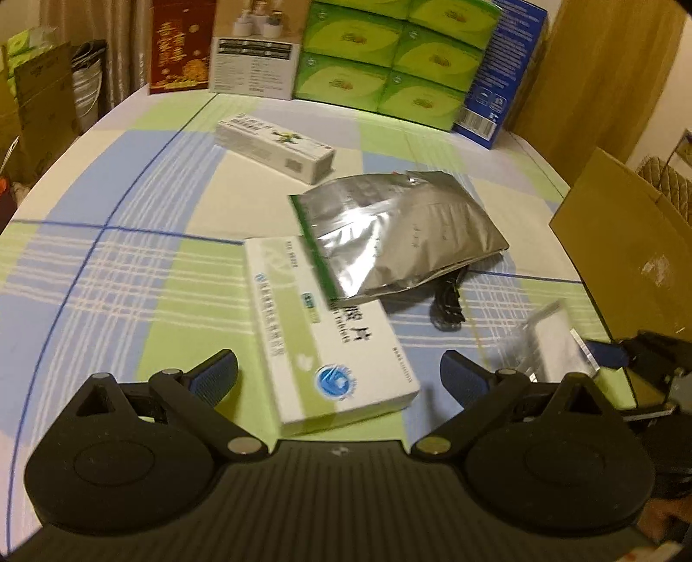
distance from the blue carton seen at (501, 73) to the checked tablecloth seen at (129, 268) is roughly 55.6 cm
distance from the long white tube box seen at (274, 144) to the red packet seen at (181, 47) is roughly 27.0 cm
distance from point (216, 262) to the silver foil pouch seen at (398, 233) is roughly 12.3 cm
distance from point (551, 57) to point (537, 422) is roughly 79.6 cm
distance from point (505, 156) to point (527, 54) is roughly 19.4 cm
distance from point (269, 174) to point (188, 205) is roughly 8.3 cm
